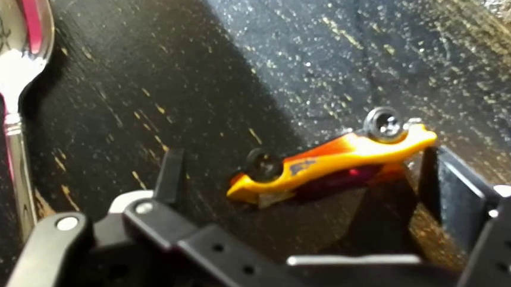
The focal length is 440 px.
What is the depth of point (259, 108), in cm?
18.1
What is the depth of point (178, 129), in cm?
17.7
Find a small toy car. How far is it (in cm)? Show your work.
Position in the image: (357, 158)
Edge pixels: (227, 195), (425, 128)
Apparent size = √((425 - 227)² + (195 - 128)²) = 209 px
True size ≈ 7.3 cm
Depth = focal length × true size / apparent size = 440 × 7.3 / 209 = 15.4 cm
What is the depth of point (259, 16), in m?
0.20
